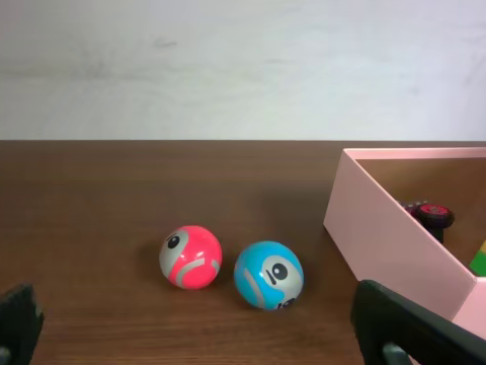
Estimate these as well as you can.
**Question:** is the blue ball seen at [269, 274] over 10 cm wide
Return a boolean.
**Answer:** false

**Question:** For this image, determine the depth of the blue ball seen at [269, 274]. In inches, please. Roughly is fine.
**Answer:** 11 in

